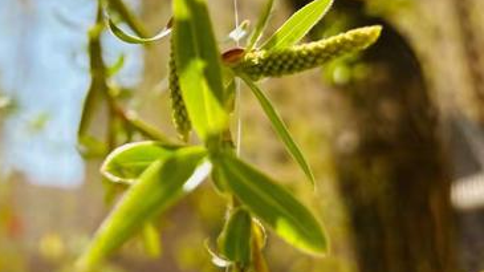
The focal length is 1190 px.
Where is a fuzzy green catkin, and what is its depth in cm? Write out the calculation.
Location: (306, 53)
Edge pixels: (236, 69), (379, 33)
Span in the image = √((379 − 236)² + (69 − 33)²) = 147 px
Actual span ≈ 2.4 cm
Distance from the camera = focal length × actual span ÷ span in the image = 1190 × 2.4 ÷ 147 = 19.4 cm
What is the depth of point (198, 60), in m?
0.173
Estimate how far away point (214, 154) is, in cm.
17.5
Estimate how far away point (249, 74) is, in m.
0.198
